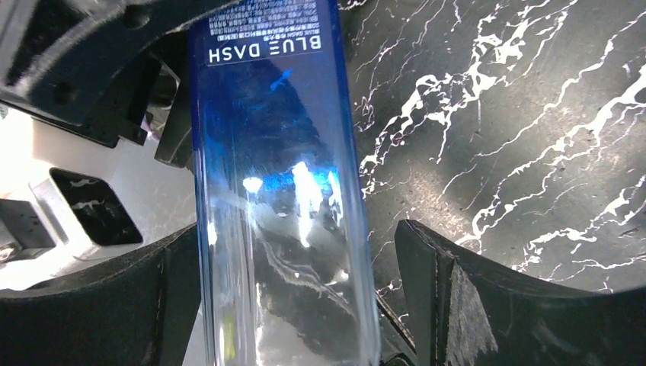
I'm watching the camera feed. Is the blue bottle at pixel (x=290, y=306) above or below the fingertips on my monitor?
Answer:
Below.
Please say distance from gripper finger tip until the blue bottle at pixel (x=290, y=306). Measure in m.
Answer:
0.042 m.
